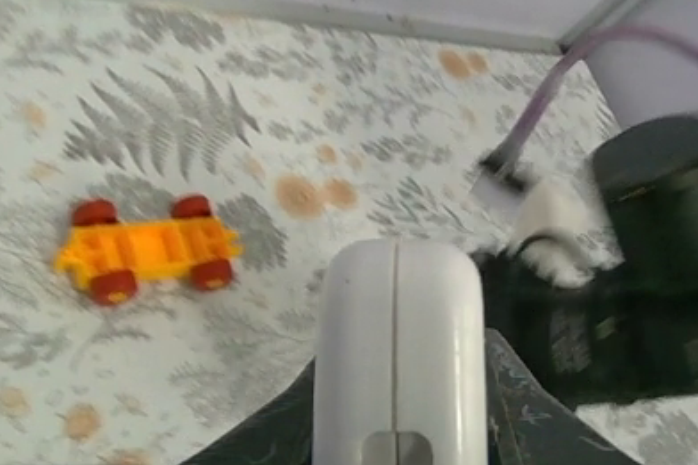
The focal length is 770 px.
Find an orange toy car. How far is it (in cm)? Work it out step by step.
Position in the image: (118, 253)
Edge pixels: (59, 254), (240, 247)
Apparent span = √((240 - 59)² + (254 - 247)²) = 181 px
Physical span ≈ 11.5 cm
Depth = focal length · physical span / apparent span = 770 · 11.5 / 181 = 48.9 cm
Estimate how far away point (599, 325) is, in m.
0.335
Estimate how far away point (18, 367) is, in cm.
42.1
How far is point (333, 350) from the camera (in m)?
0.081
